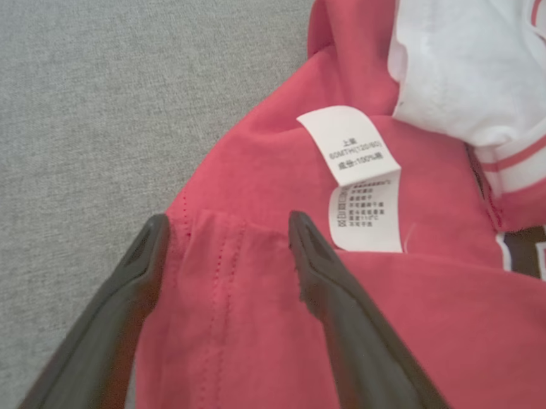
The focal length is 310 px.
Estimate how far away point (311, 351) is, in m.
0.10
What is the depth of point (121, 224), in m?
0.11
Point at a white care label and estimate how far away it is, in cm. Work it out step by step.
Position in the image: (363, 166)
Endpoints: (337, 105), (380, 250)
Span in pixels = √((380 - 337)² + (250 - 105)²) = 151 px
True span ≈ 5.7 cm
Depth = focal length × true span / span in pixels = 310 × 5.7 / 151 = 11.7 cm
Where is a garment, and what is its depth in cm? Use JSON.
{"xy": [518, 341], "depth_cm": 10.0}
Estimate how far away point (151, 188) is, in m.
0.12
